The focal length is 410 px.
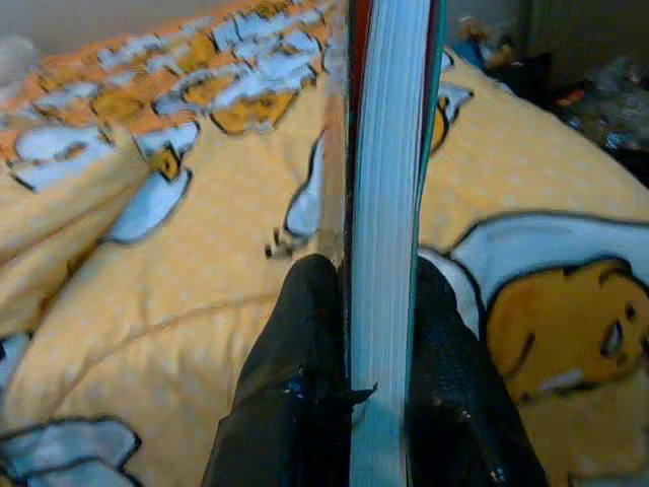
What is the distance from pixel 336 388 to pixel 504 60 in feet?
4.47

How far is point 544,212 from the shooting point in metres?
0.32

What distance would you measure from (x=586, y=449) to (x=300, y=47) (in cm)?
71.0

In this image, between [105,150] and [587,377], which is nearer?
[587,377]

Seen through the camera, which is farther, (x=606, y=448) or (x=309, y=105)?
(x=309, y=105)

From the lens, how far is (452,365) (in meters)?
0.06

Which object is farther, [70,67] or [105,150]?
[70,67]

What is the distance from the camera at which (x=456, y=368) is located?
0.06 metres

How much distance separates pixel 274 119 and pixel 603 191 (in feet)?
1.21

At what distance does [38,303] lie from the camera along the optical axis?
351mm

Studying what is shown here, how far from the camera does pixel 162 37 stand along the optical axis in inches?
43.22

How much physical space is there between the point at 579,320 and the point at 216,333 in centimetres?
26.9

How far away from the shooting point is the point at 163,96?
74.9 cm

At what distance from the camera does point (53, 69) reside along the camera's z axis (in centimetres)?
119.7

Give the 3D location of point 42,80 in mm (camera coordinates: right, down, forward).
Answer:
(-769, -438, 1134)

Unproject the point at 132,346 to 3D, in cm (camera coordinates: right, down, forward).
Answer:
(-14.6, 8.1, 31.8)

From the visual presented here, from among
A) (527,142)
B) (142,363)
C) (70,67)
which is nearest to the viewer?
(142,363)

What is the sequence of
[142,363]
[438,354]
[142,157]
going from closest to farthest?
[438,354], [142,363], [142,157]

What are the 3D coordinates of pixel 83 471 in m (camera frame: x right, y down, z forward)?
(-0.184, 0.177, 0.319)

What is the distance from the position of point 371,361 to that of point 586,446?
394 mm

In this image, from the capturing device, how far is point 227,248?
370 millimetres

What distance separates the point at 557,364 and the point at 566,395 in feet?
0.11

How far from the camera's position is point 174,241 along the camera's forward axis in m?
0.40
